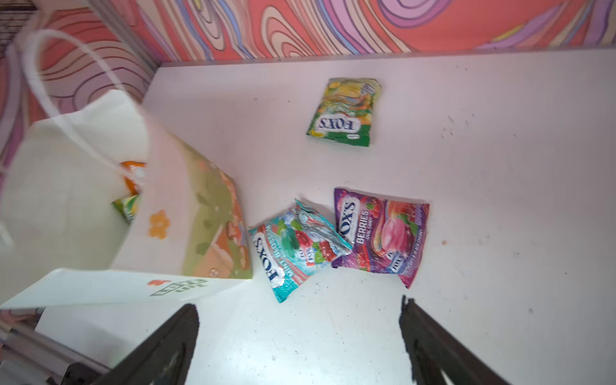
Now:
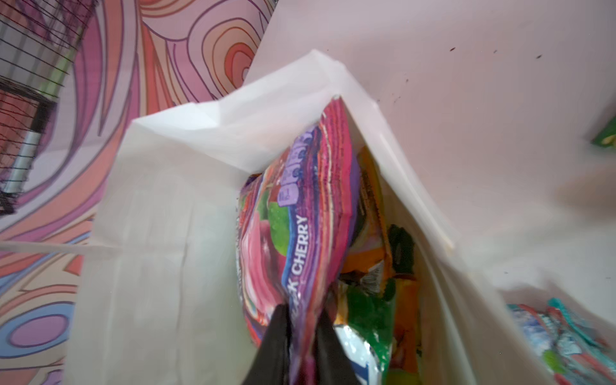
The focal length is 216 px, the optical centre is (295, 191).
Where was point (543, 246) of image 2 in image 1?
[297, 182]
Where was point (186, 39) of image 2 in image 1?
[72, 96]
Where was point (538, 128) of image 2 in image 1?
[291, 130]
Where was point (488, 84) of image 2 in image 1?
[271, 113]
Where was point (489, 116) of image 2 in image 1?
[273, 128]
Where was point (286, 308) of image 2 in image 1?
moved
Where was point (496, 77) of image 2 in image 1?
[274, 110]
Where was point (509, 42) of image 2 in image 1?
[278, 94]
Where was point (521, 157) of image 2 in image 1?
[286, 144]
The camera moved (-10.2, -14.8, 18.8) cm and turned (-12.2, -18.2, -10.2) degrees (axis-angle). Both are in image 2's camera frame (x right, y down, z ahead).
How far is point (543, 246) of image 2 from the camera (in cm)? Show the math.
In image 1: (297, 182)
Lens distortion: small
Corrected for the turn = (297, 182) rotated by (12.2, 18.2, 10.2) degrees = (376, 140)
Shift in x = 376 - 543 = -167 px
Pixels from centre = 376 - 295 = 81 px
Depth = (focal length × move right - pixels from centre × move ahead) / shift = (216 × (-10.2) - 81 × 18.8) / (-167) = (-2203.2 - 1522.8) / (-167) = -3726 / (-167) = 22.3 cm
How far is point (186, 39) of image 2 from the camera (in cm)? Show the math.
In image 1: (72, 96)
Lens distortion: small, but non-square pixels can throw off triangulation
Depth by eye ≈ 42.7 cm
